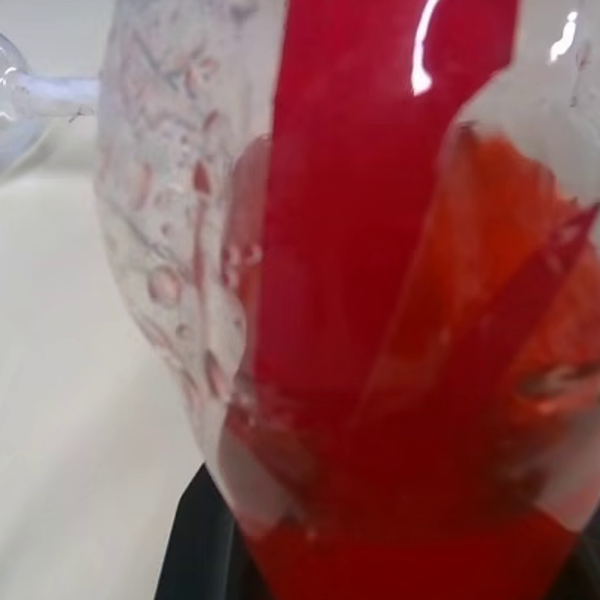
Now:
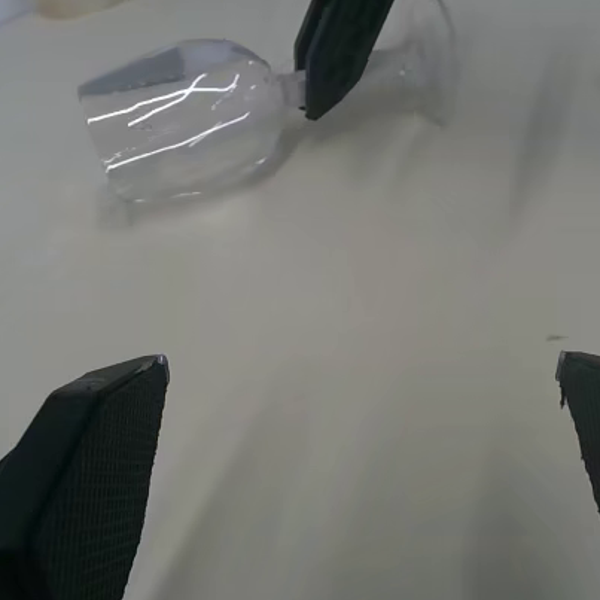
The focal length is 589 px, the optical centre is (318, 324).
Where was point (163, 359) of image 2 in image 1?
on the gripper
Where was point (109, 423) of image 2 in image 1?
on the gripper
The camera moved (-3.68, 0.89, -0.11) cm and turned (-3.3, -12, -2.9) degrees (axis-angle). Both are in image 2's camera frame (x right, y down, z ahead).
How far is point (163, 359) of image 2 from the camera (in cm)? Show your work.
Match in image 1: it moves with the camera, so can't triangulate
Depth by eye ≈ 10.3 cm
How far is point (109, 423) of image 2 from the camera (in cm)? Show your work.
Match in image 1: it moves with the camera, so can't triangulate
Depth by eye ≈ 7.6 cm
